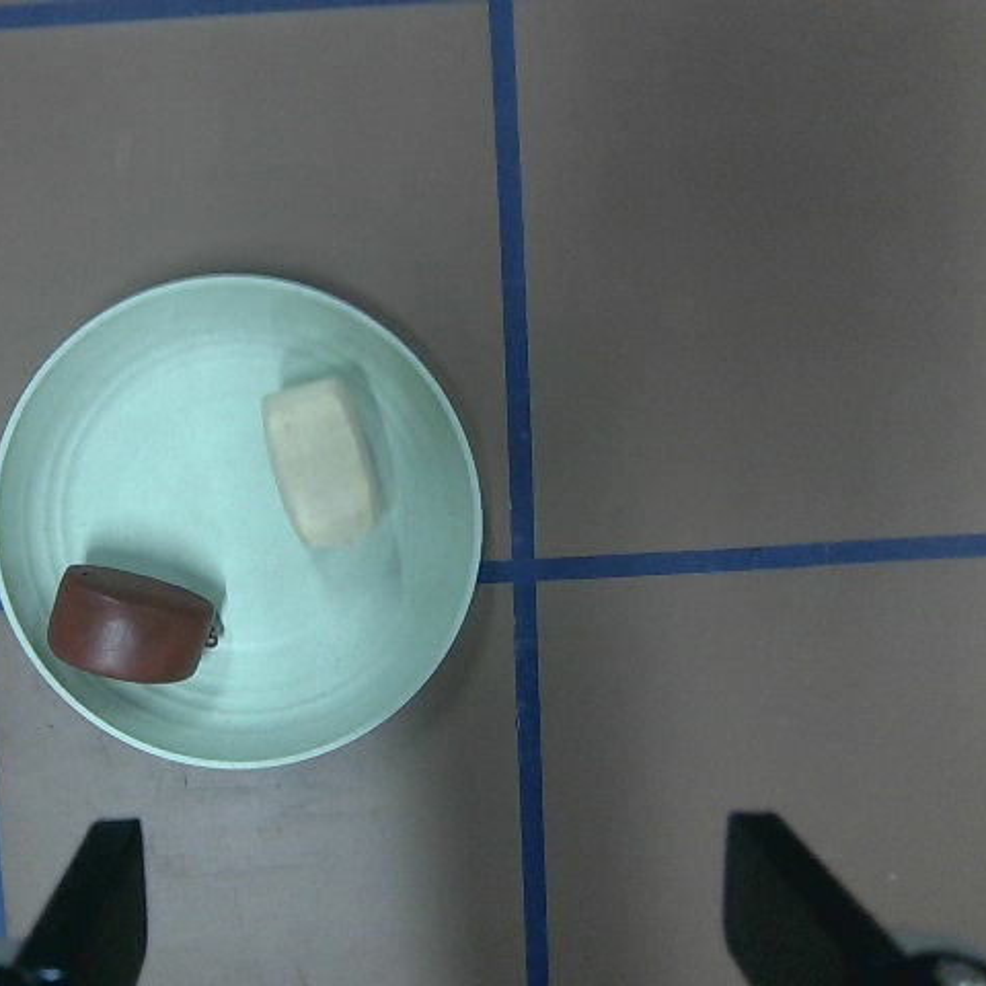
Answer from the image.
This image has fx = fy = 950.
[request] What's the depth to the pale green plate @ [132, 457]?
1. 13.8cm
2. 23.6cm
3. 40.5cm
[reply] 3. 40.5cm
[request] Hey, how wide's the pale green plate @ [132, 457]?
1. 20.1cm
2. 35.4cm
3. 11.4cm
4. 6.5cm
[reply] 1. 20.1cm
